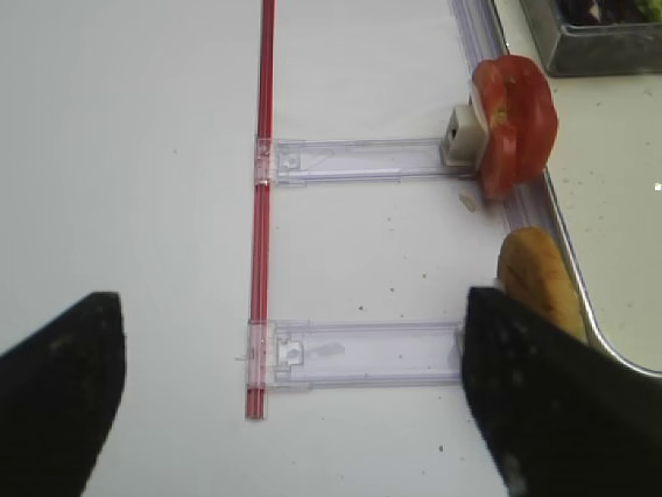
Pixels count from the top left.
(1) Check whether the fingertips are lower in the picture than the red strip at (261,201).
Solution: yes
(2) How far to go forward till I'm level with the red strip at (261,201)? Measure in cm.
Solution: approx. 26.2 centimetres
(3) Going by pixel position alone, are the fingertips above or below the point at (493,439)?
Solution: above
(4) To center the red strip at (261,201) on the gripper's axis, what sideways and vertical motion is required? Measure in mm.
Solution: 18 millimetres to the left and 76 millimetres down
